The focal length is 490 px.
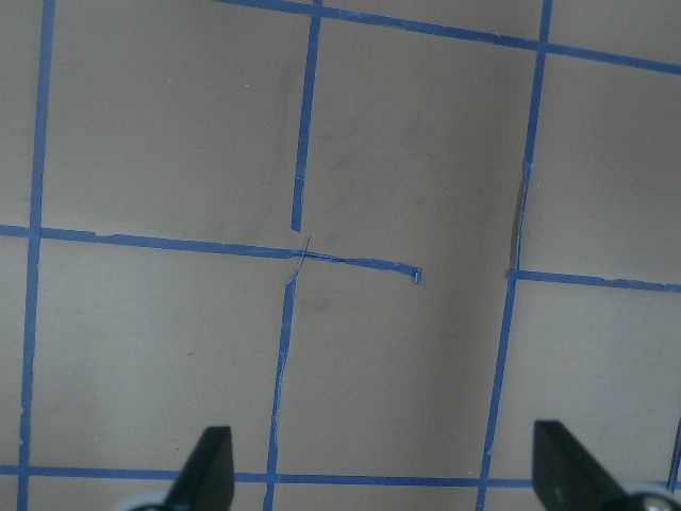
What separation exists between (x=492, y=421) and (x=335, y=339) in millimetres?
200

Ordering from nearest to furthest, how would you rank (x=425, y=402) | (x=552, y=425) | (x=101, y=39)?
(x=552, y=425)
(x=101, y=39)
(x=425, y=402)

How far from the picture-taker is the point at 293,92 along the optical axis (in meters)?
0.482

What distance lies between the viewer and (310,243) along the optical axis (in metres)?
0.500

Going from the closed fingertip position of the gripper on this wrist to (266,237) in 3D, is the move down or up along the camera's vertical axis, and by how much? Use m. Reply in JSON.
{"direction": "up", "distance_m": 0.077}

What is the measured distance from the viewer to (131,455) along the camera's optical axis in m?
0.498

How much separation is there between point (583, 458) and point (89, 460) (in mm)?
509

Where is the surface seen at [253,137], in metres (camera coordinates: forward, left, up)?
(0.482, 0.086, 0.116)

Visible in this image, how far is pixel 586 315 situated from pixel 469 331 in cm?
13.6

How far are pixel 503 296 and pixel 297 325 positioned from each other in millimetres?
224

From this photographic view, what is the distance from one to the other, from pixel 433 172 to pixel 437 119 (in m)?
0.054

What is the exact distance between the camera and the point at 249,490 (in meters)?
0.518

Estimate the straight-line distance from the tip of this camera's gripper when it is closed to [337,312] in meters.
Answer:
0.351

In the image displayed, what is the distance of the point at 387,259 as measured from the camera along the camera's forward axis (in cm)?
51.2

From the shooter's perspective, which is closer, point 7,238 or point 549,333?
point 7,238

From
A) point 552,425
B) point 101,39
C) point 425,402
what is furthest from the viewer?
point 425,402

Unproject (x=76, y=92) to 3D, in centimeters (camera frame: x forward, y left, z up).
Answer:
(45.6, 24.6, 15.3)

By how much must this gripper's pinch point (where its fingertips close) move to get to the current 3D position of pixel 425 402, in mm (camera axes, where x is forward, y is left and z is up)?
(373, -78, -100)

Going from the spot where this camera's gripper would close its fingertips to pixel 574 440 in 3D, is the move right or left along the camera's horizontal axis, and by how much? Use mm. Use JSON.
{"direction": "right", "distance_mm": 50}

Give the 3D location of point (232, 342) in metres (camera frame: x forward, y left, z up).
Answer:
(0.500, 0.111, -0.086)

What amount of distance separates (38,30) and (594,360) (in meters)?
0.655

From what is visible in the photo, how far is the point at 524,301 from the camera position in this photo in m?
0.537

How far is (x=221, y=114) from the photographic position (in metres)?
0.475

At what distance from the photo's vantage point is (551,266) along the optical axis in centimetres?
53.7

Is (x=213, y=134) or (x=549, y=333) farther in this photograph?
(x=549, y=333)

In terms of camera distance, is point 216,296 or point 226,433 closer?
point 226,433

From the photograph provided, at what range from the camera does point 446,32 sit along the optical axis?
0.495 m
